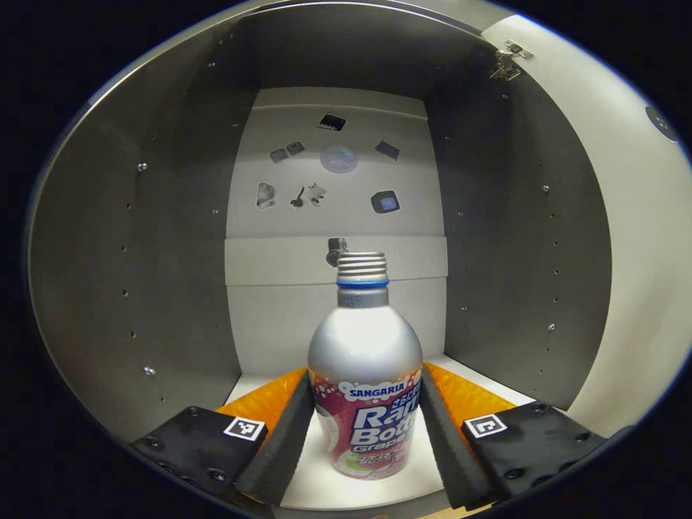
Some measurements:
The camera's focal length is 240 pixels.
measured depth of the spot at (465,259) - 297 millimetres.
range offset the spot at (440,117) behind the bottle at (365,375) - 228 millimetres.
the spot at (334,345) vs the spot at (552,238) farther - The spot at (552,238).
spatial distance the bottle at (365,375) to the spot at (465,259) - 269 millimetres.
